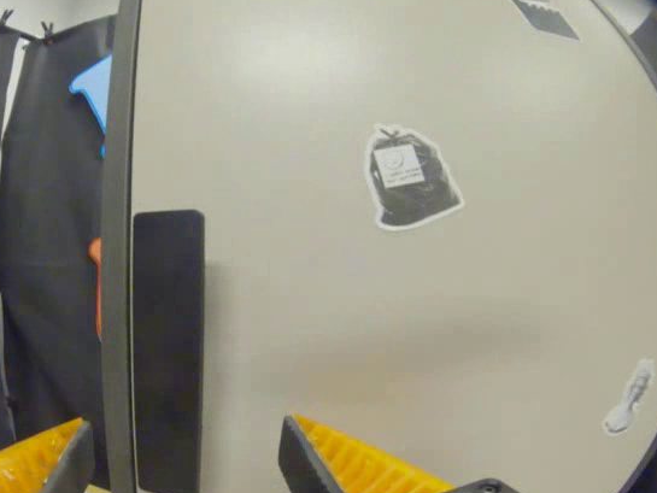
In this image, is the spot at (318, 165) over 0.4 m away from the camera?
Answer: no
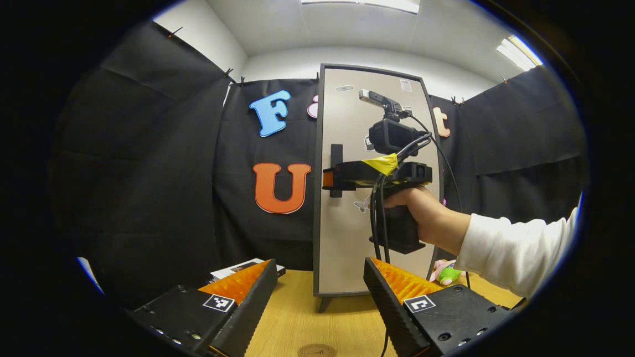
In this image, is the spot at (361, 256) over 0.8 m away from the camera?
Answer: no
